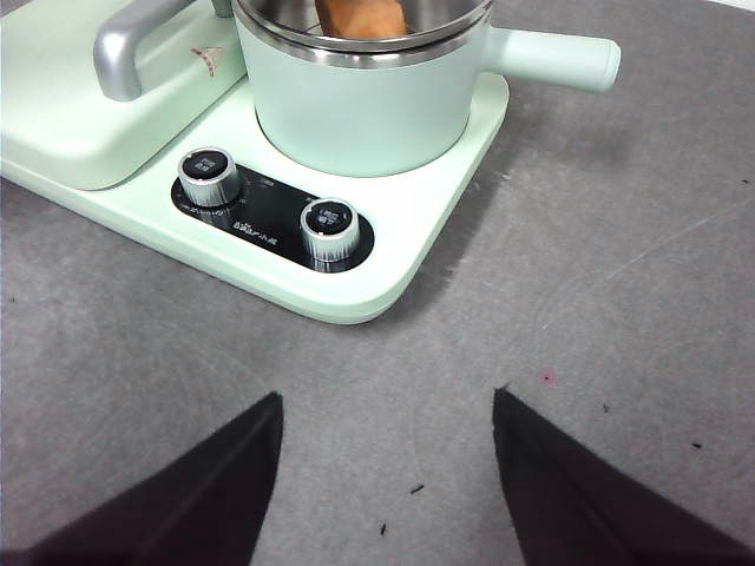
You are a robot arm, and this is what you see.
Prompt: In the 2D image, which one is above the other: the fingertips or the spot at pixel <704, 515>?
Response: the fingertips

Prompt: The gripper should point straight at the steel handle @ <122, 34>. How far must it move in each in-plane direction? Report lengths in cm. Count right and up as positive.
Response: -15.5, 9.4

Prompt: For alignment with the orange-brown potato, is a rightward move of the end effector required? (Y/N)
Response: N

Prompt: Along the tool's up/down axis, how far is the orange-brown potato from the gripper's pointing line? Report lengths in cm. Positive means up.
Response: 10.3

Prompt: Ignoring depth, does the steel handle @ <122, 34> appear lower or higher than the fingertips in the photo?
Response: higher

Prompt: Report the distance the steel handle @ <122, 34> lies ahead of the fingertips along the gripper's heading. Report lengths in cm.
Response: 23.9

